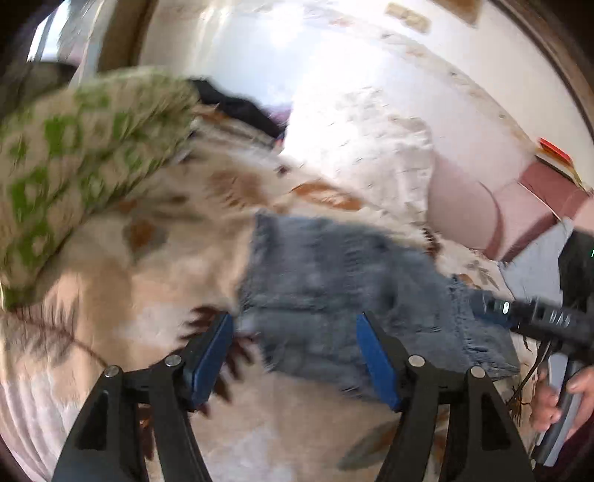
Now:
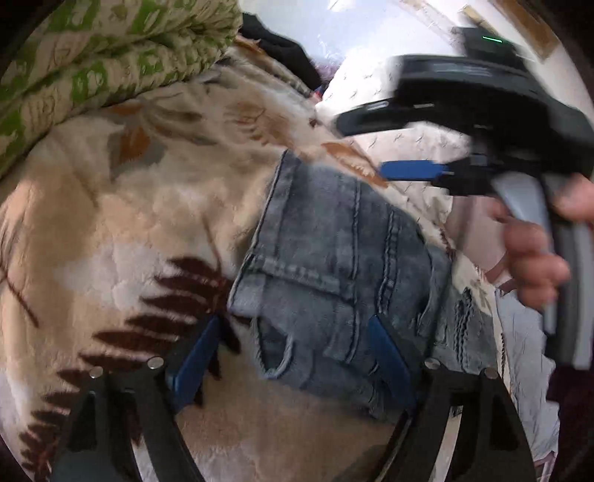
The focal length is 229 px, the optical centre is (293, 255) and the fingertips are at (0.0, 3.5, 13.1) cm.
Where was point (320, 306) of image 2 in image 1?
[300, 319]
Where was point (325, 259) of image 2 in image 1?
[300, 286]
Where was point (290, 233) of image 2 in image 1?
[272, 273]
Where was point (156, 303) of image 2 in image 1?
[189, 338]
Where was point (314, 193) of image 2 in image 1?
[284, 240]
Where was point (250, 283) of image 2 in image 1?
[248, 313]
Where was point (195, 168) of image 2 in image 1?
[193, 242]
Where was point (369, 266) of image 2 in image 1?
[336, 282]
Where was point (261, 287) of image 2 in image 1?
[256, 315]
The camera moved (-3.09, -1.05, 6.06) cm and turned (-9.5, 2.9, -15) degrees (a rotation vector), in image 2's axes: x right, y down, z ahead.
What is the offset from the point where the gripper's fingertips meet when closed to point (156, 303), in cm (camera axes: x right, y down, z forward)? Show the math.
Match in image 1: (189, 338)
Lens distortion: too large to triangulate
Depth by eye ≈ 11.2 cm
Right of the camera ≈ -7.8 cm
Down from the camera ≈ 2.8 cm
Offset = (right, down, depth) - fingertips = (-7.8, 2.8, 11.2) - (0.0, 3.5, 13.1) = (-7.8, -0.7, -1.9) cm
Is that point where the fingertips would close? no
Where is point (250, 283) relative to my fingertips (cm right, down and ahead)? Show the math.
Match in image 1: (248, 313)
Lens distortion: too large to triangulate
Depth by eye ≈ 12.9 cm
Right of the camera = (x - centre x) * depth / focal length = (250 - 293) * 12.9 / 229 = -2.4 cm
Down from the camera = (y - centre y) * depth / focal length = (283 - 255) * 12.9 / 229 = 1.6 cm
Offset = (right, down, depth) - fingertips = (-2.4, 1.6, 12.9) - (0.0, 3.5, 13.1) = (-2.4, -1.9, -0.2) cm
Is that point where the fingertips would close? no
